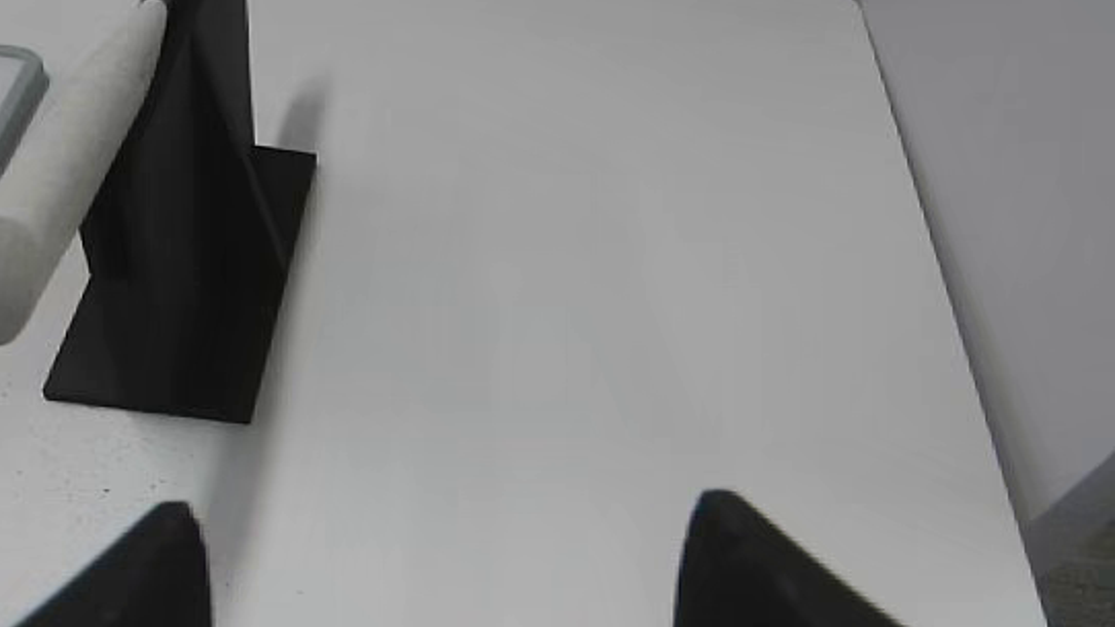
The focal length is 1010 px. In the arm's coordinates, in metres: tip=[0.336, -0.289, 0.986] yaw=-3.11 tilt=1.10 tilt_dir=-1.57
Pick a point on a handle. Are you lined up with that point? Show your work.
Handle: at (58, 179)
Spot straight below the gripper: below the image
Offset right in the image ≈ -0.093 m
Offset up in the image ≈ 0.145 m
Image right, in the arm's axes = (cos(yaw), sin(yaw)) = (cos(-3.11), sin(-3.11)) = (-1.000, -0.032)
Image up, in the arm's axes = (-sin(yaw), cos(yaw)) = (0.032, -1.000)
Move = offset right * image right + offset up * image up = -0.093 * (-1.000, -0.032) + 0.145 * (0.032, -1.000) = (0.098, -0.142) m
Goal = tip + move = (0.336, -0.289) + (0.098, -0.142) = (0.434, -0.431) m
Length of the move = sqrt(0.098^2 + (-0.142)^2) = 0.173 m
Lined up (within 0.02 m)? 0.173 >= 0.02, so no
